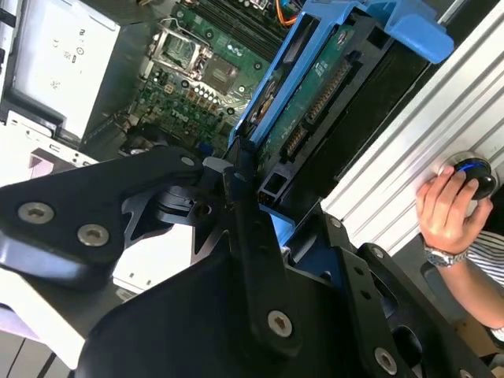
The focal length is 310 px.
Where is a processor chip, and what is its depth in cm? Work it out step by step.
Pixel: (221, 74)
Endpoints: (207, 67), (233, 82)
Span in pixels = √((233 - 207)² + (82 - 67)²) = 30 px
Physical span ≈ 4.0 cm
Distance = focal length × physical span / span in pixels = 310 × 4.0 / 30 = 41.3 cm
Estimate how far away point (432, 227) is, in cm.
52.0
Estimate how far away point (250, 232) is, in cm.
8.9
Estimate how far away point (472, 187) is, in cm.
45.5
